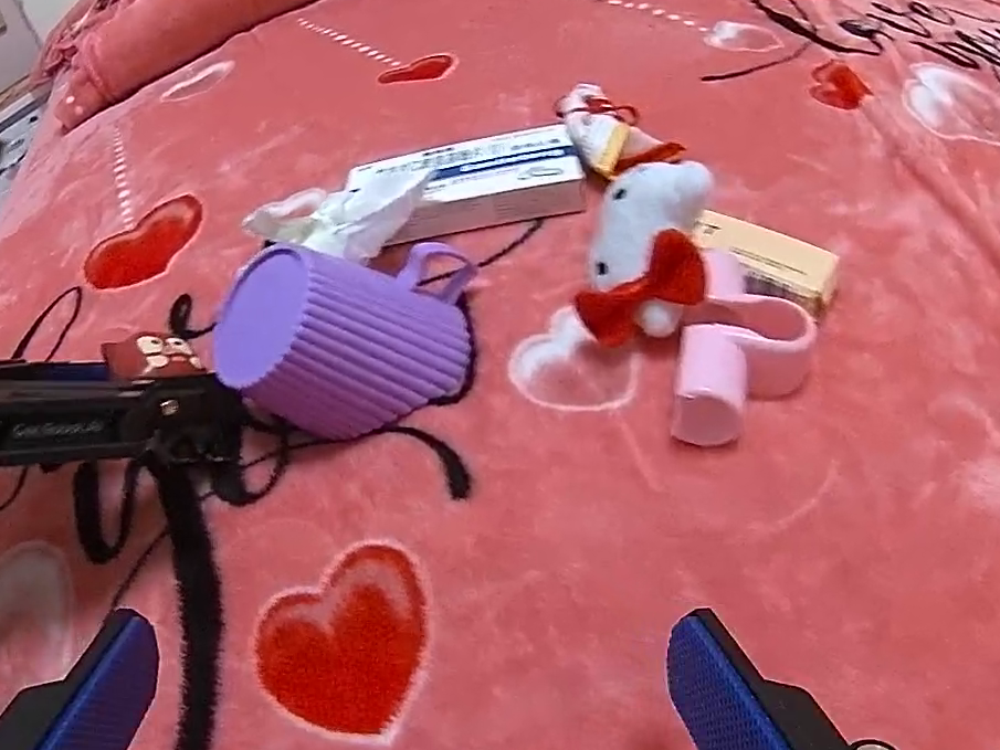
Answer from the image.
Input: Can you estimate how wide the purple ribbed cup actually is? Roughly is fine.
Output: 61 mm
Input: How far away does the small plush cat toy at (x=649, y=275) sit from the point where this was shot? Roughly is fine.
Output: 203 mm
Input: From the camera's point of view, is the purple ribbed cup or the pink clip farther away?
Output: the purple ribbed cup
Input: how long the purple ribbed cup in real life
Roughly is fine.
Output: 92 mm
